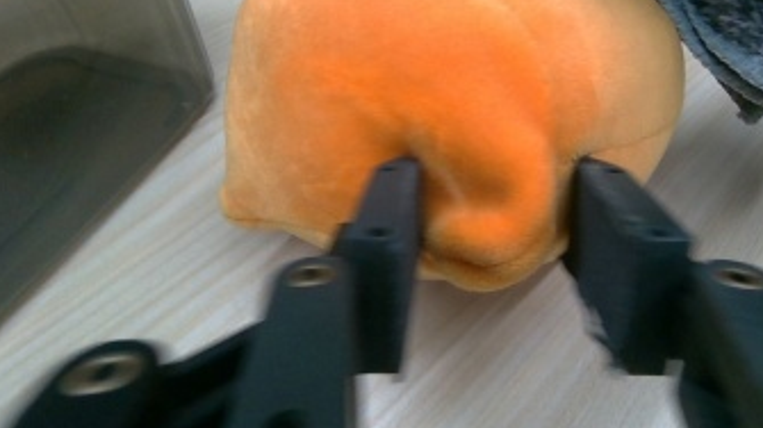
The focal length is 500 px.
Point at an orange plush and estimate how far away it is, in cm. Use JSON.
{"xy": [449, 42], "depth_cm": 10.9}
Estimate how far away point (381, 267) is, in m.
0.08
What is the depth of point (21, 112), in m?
0.15
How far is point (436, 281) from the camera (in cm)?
16.8
